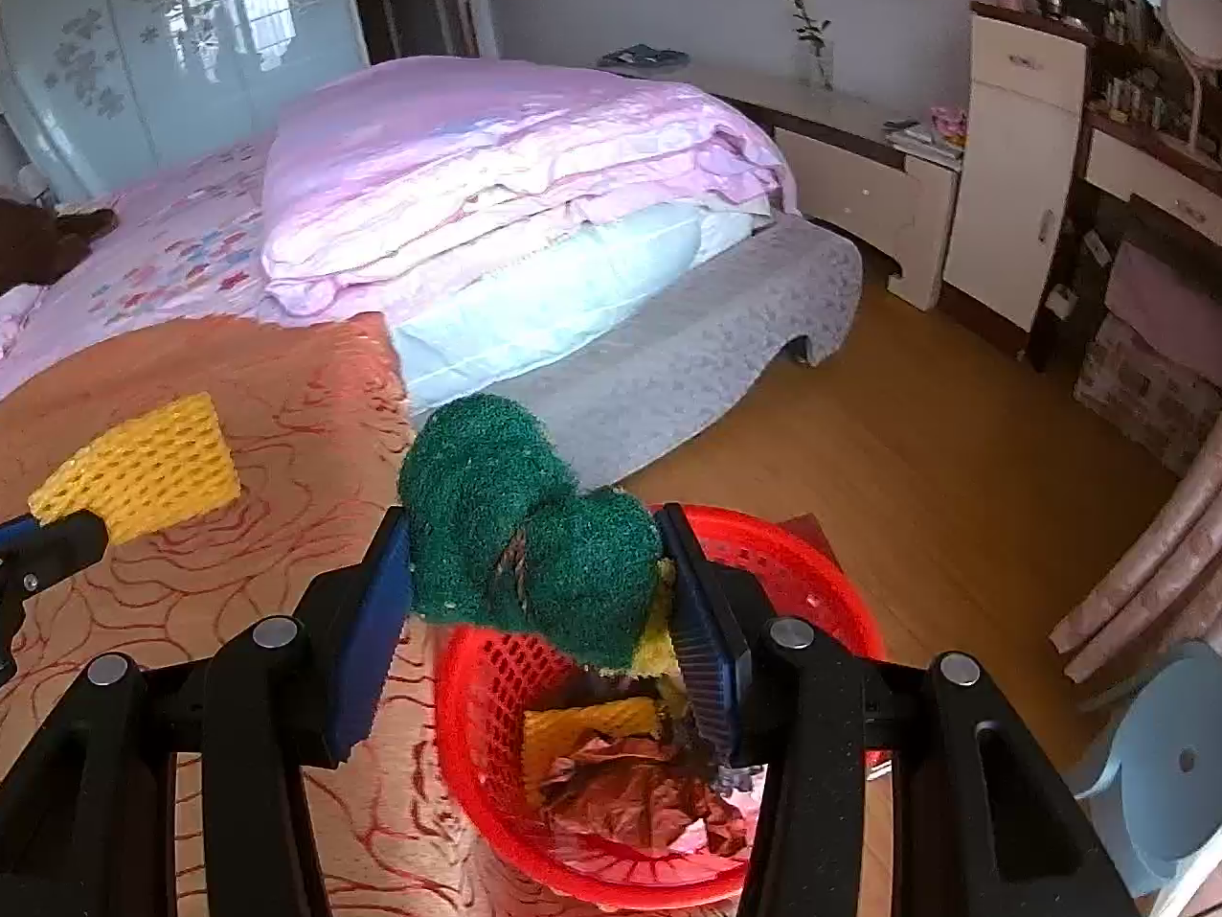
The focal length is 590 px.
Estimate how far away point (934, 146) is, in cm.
105.8
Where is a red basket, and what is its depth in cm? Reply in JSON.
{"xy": [494, 676], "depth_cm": 27.8}
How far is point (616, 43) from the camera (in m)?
2.646
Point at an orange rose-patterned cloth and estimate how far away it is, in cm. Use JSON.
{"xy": [425, 865], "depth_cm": 14.8}
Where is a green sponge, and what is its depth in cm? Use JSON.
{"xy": [510, 550], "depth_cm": 10.5}
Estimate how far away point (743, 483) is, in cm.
97.8
